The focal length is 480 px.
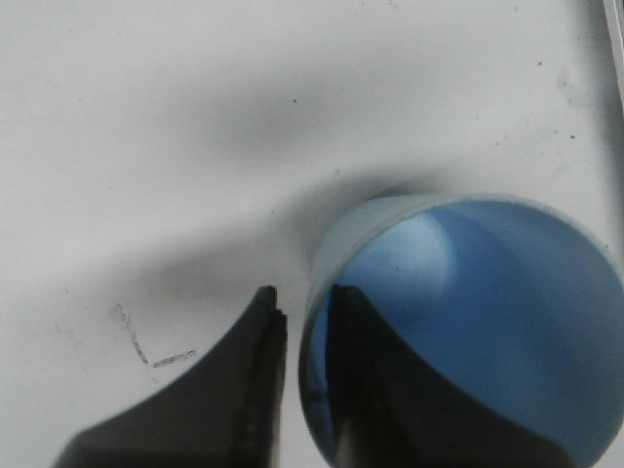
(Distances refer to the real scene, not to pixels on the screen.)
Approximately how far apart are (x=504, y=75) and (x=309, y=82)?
73mm

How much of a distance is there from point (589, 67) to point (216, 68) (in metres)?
0.138

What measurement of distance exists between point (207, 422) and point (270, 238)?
0.118 metres

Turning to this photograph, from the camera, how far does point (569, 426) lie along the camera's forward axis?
12.2cm

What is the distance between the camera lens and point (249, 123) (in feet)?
0.568

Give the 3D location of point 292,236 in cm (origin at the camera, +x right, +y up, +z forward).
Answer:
(-0.7, -0.9, 18.0)

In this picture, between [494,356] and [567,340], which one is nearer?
[567,340]

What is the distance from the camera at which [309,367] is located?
11.4 cm

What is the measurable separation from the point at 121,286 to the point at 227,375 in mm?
114

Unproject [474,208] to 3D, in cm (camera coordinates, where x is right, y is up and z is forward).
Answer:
(5.6, 0.1, 16.5)

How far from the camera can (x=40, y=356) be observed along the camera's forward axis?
17.7cm

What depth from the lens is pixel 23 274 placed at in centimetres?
17.3

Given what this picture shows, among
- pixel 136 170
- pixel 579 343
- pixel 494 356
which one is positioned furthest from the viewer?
pixel 136 170

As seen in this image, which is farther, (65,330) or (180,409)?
(65,330)

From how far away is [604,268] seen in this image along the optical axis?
0.124m

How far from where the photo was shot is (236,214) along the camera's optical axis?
6.96 inches

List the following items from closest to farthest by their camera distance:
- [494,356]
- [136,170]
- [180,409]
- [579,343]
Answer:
[180,409] → [579,343] → [494,356] → [136,170]

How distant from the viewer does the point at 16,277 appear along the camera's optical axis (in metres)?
0.173

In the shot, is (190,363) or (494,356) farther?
(190,363)

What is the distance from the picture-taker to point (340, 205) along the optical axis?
0.180 m

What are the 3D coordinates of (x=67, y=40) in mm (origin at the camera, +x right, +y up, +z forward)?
(-84, 59, 165)

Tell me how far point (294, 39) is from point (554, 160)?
0.108 m

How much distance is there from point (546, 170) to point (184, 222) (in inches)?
5.46
